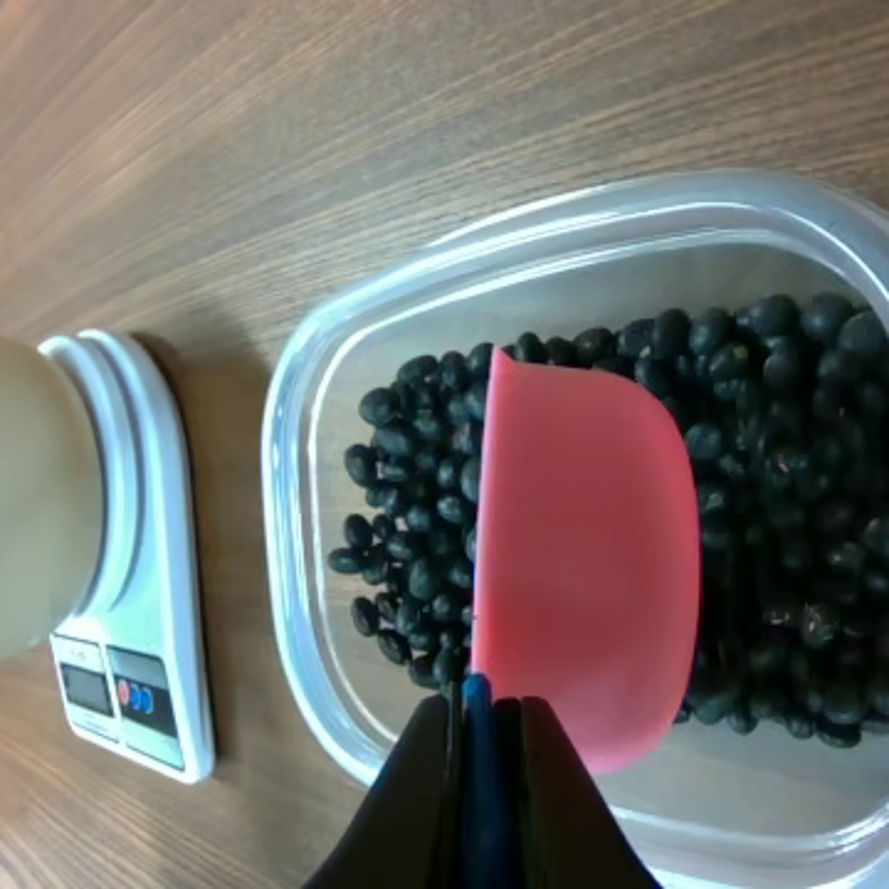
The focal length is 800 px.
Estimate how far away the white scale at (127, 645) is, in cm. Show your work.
Actual size ~ 21.3 cm
Edges: (99, 333), (138, 761)
Size in pixels = sqrt((138 - 99)**2 + (761 - 333)**2) = 430 px
Depth = focal length * actual size / size in pixels = 800 * 21.3 / 430 = 39.6 cm
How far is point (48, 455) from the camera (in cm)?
33.1
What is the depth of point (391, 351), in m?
0.20
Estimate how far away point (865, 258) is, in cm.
10.6
